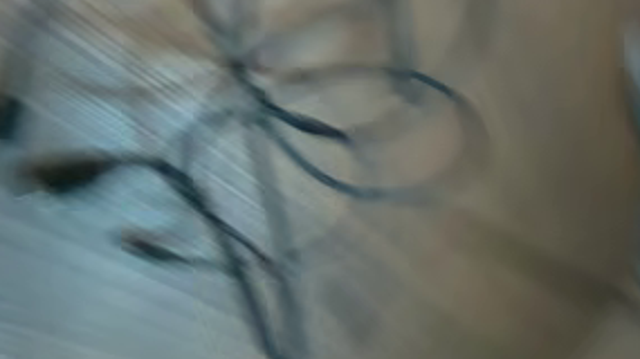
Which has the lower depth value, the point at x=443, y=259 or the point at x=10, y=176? The point at x=10, y=176.
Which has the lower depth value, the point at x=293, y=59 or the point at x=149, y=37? The point at x=149, y=37.
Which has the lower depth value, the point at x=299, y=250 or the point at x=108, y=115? The point at x=108, y=115.
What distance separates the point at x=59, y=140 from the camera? 0.304 m.
